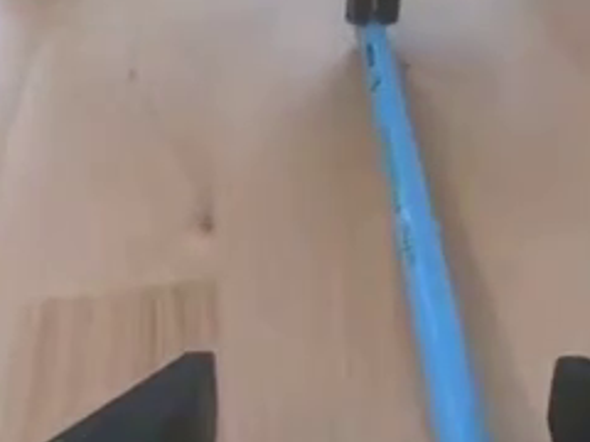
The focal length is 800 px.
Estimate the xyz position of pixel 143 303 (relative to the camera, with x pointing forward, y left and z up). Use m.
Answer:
(0.140, 0.026, -0.015)

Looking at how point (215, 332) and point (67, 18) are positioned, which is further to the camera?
point (67, 18)

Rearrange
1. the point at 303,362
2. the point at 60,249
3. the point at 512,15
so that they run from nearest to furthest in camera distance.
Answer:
the point at 303,362
the point at 60,249
the point at 512,15

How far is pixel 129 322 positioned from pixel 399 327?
46 mm

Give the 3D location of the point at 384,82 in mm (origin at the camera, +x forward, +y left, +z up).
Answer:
(190, -21, 33)

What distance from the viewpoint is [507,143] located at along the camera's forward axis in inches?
6.79

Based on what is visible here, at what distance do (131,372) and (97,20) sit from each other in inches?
5.51

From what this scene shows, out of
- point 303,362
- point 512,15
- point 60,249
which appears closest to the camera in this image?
point 303,362

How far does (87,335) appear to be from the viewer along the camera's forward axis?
0.443ft

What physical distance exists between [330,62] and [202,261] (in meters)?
0.080

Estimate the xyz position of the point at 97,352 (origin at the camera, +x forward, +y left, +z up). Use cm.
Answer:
(13.2, 3.3, -2.2)

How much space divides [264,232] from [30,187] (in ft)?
0.176

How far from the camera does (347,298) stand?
0.137 meters

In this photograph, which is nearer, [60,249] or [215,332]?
[215,332]

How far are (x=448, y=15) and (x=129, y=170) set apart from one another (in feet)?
0.343

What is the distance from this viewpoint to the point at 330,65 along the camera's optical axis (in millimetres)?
206

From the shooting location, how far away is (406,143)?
16.9 cm

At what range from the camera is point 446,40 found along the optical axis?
212mm

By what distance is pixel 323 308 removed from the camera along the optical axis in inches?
5.36

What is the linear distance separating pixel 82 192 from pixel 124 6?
3.80 inches

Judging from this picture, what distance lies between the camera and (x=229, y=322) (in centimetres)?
13.5

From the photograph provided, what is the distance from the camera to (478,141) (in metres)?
0.174

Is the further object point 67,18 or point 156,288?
point 67,18
